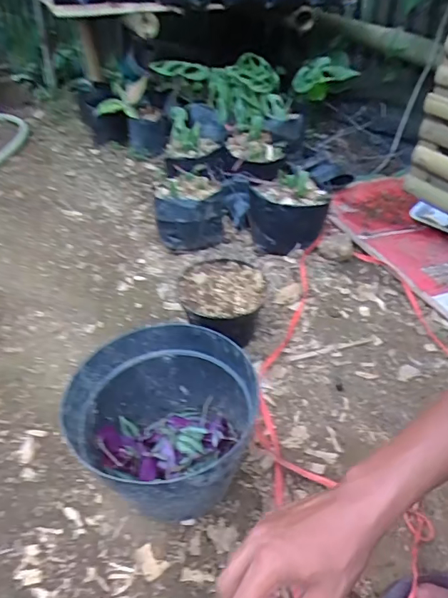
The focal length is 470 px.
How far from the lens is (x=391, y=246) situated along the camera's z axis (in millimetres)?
1038

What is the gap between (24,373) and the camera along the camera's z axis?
2.506 feet

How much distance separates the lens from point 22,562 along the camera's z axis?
1.829ft

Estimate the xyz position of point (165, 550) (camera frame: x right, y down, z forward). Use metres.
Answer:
(-0.070, 0.303, 0.563)

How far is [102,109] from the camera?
1.282m

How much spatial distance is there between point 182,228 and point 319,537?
0.695m

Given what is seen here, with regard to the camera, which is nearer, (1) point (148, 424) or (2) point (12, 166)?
(1) point (148, 424)

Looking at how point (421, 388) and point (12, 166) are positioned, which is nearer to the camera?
point (421, 388)

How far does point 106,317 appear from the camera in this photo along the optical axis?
0.855 metres

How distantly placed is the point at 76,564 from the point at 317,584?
0.326 m

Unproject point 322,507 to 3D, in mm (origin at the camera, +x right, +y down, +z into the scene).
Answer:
(83, 176, 395)

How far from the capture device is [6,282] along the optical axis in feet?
3.012

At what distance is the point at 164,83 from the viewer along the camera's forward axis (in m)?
1.413

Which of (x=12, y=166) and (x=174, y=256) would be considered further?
(x=12, y=166)

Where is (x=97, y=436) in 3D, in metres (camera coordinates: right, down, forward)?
(-0.157, 0.170, 0.580)

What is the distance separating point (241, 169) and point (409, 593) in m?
0.861

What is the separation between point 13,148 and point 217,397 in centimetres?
109.1

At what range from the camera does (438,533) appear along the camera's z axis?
0.559 metres

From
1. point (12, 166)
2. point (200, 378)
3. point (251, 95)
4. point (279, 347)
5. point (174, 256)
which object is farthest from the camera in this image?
point (12, 166)

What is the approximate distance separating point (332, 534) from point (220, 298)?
42.1 cm

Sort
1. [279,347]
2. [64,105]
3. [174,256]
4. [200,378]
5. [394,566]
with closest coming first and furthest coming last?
[394,566] < [200,378] < [279,347] < [174,256] < [64,105]

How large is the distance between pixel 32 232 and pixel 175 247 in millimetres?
339

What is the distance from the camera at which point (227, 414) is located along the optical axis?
63.2 centimetres
